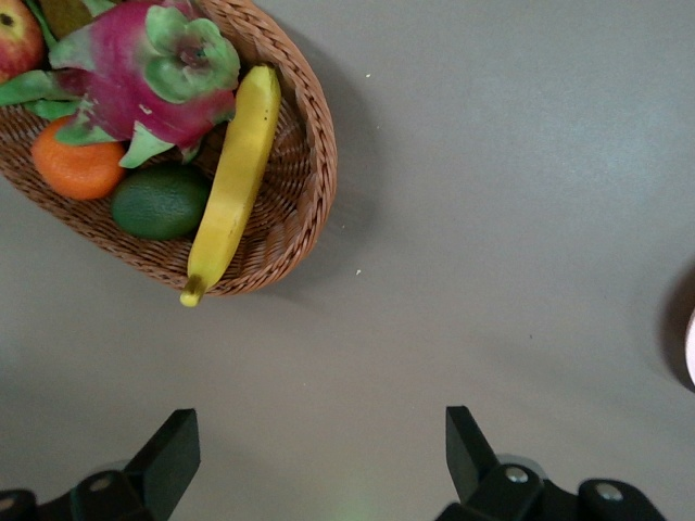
Query: Suppose the apple gets bumped rightward in the photo. Does that move it toward the centre?
Options: no | yes
Result: yes
Query: To keep clear of the apple, which way should the gripper head, left or right, from the camera's view?
Options: right | left
Result: right
Query: A curtain is raised over the photo from its bottom edge. Which of the apple or the banana gets covered first?
Options: the apple | the banana
Result: the banana
Query: Nudging the banana sideways with fingers on its left side in the camera's view: toward the gripper or away from the gripper?
Options: toward the gripper | away from the gripper
Result: toward the gripper
